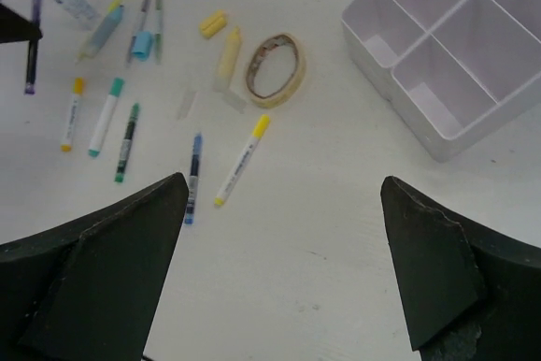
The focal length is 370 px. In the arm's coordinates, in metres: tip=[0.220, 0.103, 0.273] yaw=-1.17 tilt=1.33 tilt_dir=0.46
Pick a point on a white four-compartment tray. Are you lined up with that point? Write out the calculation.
White four-compartment tray: pixel (474, 21)
Spot straight below the gripper: (358, 261)
Gap right in the image ≈ 0.136 m
Gap up in the image ≈ 0.208 m
Image right, in the arm's axes = (cos(yaw), sin(yaw)) = (cos(-1.17), sin(-1.17)) = (0.390, -0.921)
Image up, in the arm's axes = (-sin(yaw), cos(yaw)) = (0.921, 0.390)
Move = gap right * image right + gap up * image up = 0.136 * (0.390, -0.921) + 0.208 * (0.921, 0.390) = (0.245, -0.044) m
New position = tip + move = (0.220, 0.103) + (0.245, -0.044) = (0.465, 0.059) m
Length of the move = sqrt(0.245^2 + (-0.044)^2) = 0.249 m
Lined up (within 0.02 m)? 0.249 >= 0.02, so no
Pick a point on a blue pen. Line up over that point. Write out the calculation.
Blue pen: pixel (196, 159)
Spot straight below the gripper: (358, 261)
Gap right in the image ≈ -0.193 m
Gap up in the image ≈ 0.127 m
Image right, in the arm's axes = (cos(yaw), sin(yaw)) = (cos(-1.17), sin(-1.17)) = (0.390, -0.921)
Image up, in the arm's axes = (-sin(yaw), cos(yaw)) = (0.921, 0.390)
Move = gap right * image right + gap up * image up = -0.193 * (0.390, -0.921) + 0.127 * (0.921, 0.390) = (0.042, 0.227) m
New position = tip + move = (0.220, 0.103) + (0.042, 0.227) = (0.262, 0.330) m
Length of the move = sqrt(0.042^2 + 0.227^2) = 0.231 m
Lined up to begin with (within 0.02 m)? 0.231 >= 0.02, so no
